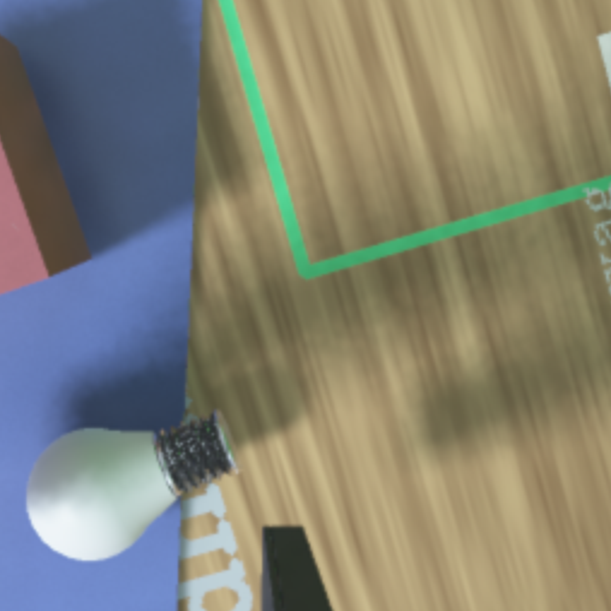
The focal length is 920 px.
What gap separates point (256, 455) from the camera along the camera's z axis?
0.660ft

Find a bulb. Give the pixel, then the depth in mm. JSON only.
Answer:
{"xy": [121, 482], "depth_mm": 173}

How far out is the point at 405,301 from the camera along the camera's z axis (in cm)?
20.0

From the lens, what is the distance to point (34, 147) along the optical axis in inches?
6.59

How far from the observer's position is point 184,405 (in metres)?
0.196

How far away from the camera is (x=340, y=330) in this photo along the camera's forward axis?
7.86 inches

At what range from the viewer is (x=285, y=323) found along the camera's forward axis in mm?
198

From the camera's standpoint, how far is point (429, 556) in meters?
0.207

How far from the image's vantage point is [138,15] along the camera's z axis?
0.609 ft
